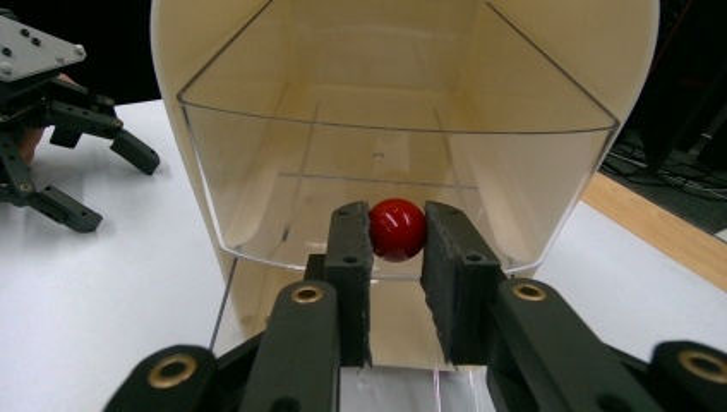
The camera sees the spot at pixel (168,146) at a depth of 373 mm.
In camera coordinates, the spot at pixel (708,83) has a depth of 1189 mm.
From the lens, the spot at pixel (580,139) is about 108 mm away.
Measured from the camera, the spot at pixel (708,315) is 255 mm away.
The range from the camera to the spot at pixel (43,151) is 353 mm.
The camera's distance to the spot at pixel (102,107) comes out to 317 mm.
